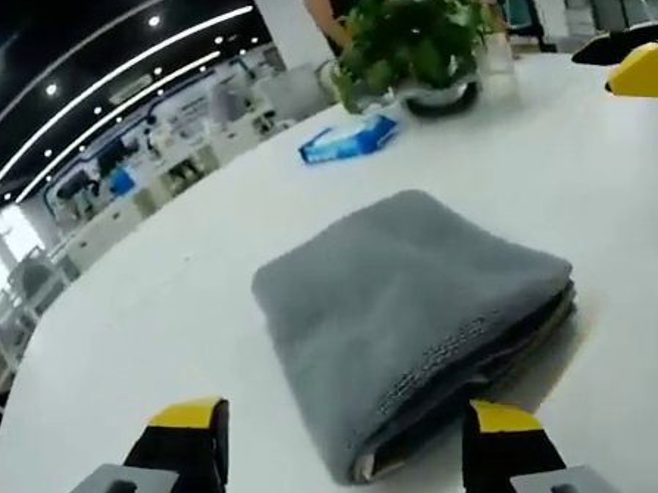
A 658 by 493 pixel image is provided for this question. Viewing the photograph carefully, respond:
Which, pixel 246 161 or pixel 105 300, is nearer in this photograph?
pixel 105 300

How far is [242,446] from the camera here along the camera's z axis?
170 mm

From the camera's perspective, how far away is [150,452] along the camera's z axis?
6.3cm

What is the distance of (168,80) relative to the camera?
471.3 centimetres

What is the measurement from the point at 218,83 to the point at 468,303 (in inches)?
245.64

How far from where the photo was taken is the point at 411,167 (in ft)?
1.350

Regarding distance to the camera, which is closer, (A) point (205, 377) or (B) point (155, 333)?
(A) point (205, 377)

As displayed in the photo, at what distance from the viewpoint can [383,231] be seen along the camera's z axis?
22.4 cm

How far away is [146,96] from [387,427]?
638.8cm

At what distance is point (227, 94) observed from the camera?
3.071m

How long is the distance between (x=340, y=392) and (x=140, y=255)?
2.166 ft

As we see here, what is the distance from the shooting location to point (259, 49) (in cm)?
485.0

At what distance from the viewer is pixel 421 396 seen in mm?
113

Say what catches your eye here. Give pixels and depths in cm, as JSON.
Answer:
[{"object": "folded towel", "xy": [409, 308], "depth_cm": 14.8}, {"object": "white desk", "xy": [152, 315], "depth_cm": 36.6}]

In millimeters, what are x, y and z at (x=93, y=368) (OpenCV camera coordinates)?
(-339, 163, 326)

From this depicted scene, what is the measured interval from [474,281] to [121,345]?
423mm

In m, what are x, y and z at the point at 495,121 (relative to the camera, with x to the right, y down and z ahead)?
(0.280, -0.221, 0.451)

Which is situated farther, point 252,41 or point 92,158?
point 252,41
